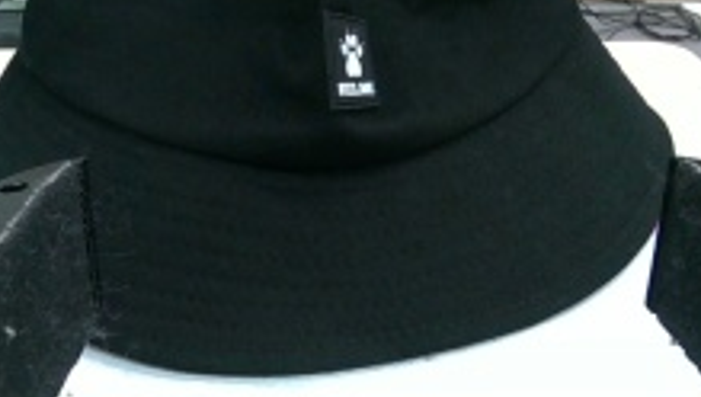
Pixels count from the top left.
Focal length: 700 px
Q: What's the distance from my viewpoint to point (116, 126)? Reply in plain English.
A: 0.235 m or so.
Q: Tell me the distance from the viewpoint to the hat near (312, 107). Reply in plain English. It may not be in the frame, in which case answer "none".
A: Somewhere near 0.223 m.
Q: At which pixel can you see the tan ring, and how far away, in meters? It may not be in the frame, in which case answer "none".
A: none
